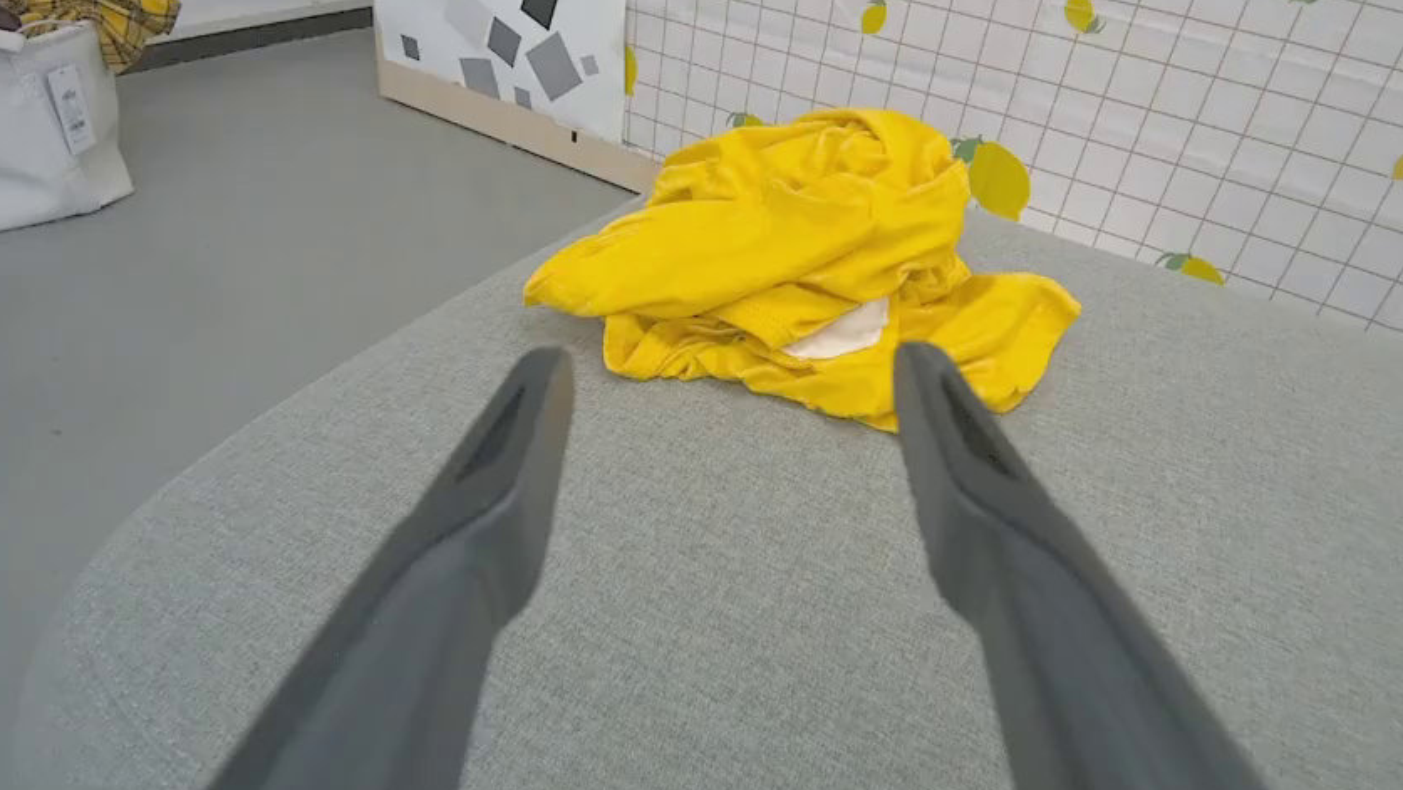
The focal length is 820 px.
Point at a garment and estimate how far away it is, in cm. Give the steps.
Pixel: (798, 222)
Edges: (624, 216), (1079, 310)
Apparent size = √((1079 - 624)² + (310 - 216)²) = 465 px
Physical size ≈ 21.4 cm
Depth = focal length × physical size / apparent size = 820 × 21.4 / 465 = 37.7 cm
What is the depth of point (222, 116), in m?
1.420
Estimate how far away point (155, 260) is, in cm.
103.8
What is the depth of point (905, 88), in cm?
102.0
